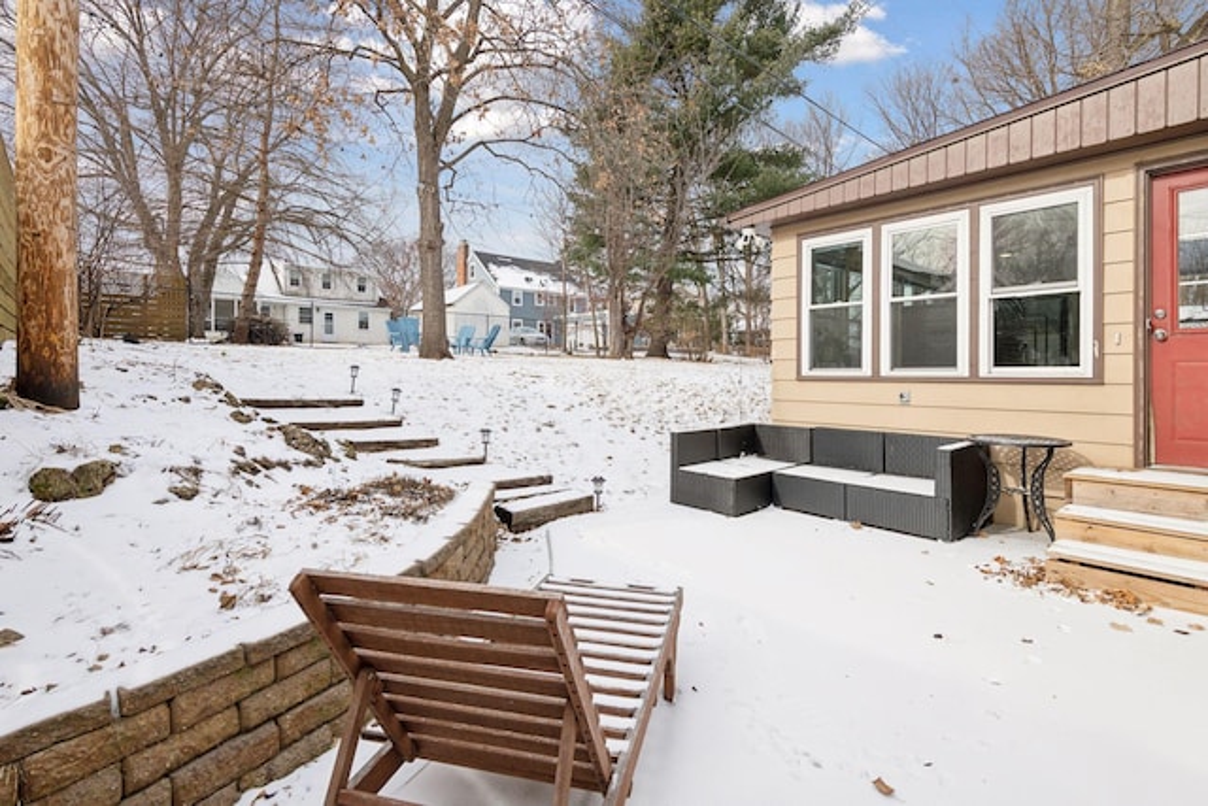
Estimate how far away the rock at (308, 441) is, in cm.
432.4
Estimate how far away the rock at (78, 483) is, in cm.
267.2
